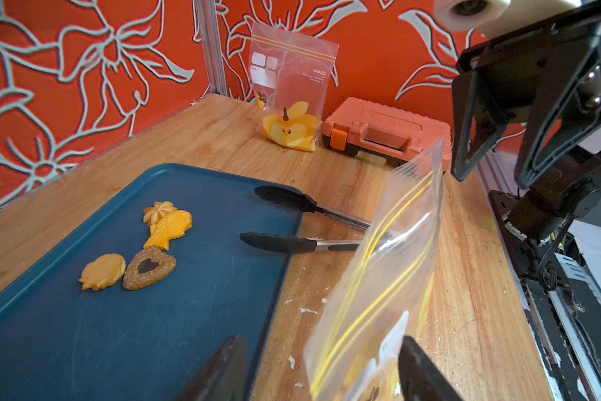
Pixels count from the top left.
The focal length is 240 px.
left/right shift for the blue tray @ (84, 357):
22 centimetres left
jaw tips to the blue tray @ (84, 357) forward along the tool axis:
8 centimetres
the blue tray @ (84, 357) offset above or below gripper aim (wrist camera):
12 centimetres down
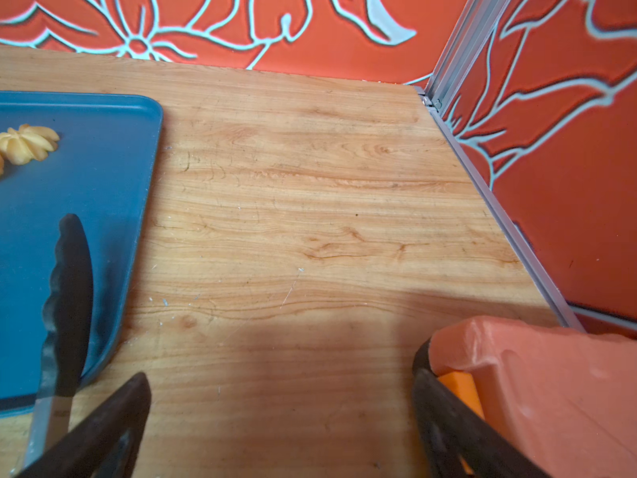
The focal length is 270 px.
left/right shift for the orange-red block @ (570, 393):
12 centimetres right
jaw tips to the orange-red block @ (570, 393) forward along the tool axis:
1 centimetre
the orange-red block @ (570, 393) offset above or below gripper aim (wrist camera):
2 centimetres down
